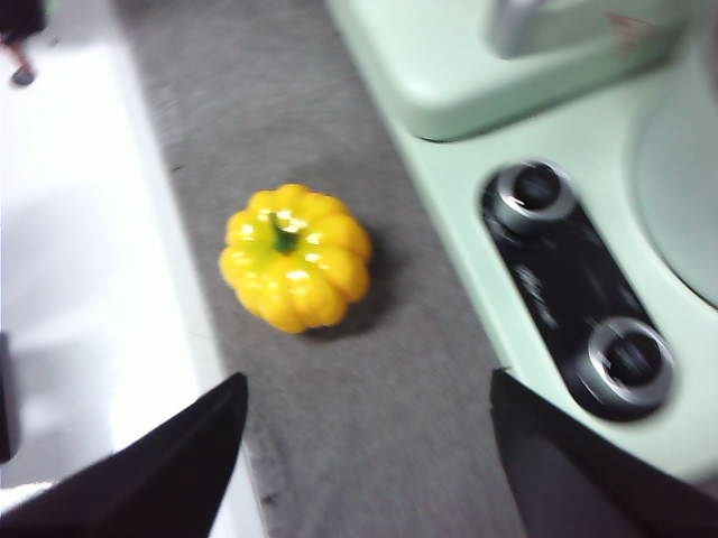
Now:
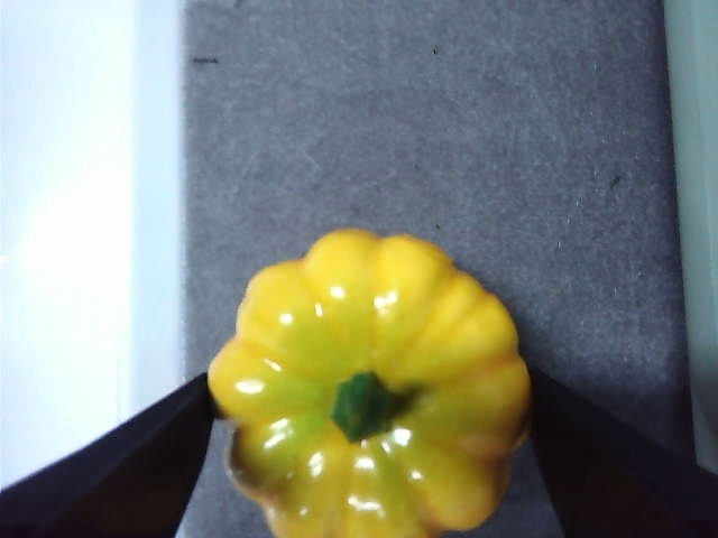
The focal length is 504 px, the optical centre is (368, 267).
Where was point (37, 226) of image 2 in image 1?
[113, 267]
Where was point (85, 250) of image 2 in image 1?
[141, 269]
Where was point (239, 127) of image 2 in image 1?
[202, 190]
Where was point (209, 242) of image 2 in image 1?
[202, 245]
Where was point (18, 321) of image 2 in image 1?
[114, 314]
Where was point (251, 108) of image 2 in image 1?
[206, 180]
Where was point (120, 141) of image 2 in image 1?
[146, 215]
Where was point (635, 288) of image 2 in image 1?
[409, 196]
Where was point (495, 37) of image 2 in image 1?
[310, 116]
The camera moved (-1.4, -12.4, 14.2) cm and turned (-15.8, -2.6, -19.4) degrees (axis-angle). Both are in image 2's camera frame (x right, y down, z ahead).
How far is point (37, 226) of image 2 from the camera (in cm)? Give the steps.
Match in image 1: (113, 267)
Lens distortion: small
With the camera's turn undone = (113, 267) rotated by (15.8, 2.6, 19.4) degrees = (165, 42)
Shift in y = 42 - 226 = -184 px
Pixels from centre = 42 - 267 = -225 px
Depth = (focal length · move down - pixels from centre · move ahead) / shift = (504 · (-12.4) - (-225) · 14.2) / (-184) = (-6249.6 - (-3195)) / (-184) = -3054.6 / (-184) = 16.6 cm
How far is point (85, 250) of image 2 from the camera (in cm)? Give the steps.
Match in image 1: (141, 269)
Lens distortion: small
With the camera's turn undone = (141, 269) rotated by (15.8, 2.6, 19.4) degrees = (192, 54)
Shift in y = 54 - 250 = -196 px
Pixels from centre = 54 - 267 = -213 px
Depth = (focal length · move down - pixels from centre · move ahead) / shift = (504 · (-12.4) - (-213) · 14.2) / (-196) = (-6249.6 - (-3024.6)) / (-196) = -3225 / (-196) = 16.5 cm
